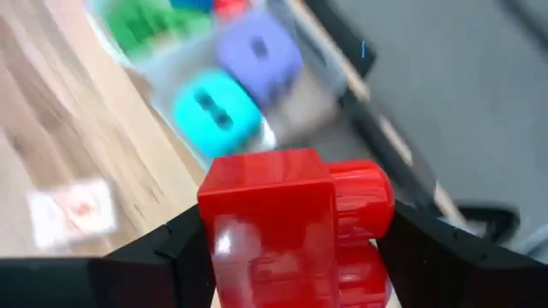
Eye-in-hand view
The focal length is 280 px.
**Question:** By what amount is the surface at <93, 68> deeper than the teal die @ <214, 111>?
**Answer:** 9.0 centimetres

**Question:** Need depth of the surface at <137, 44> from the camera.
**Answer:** 34.8 centimetres

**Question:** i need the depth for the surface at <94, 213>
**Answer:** 34.1 centimetres

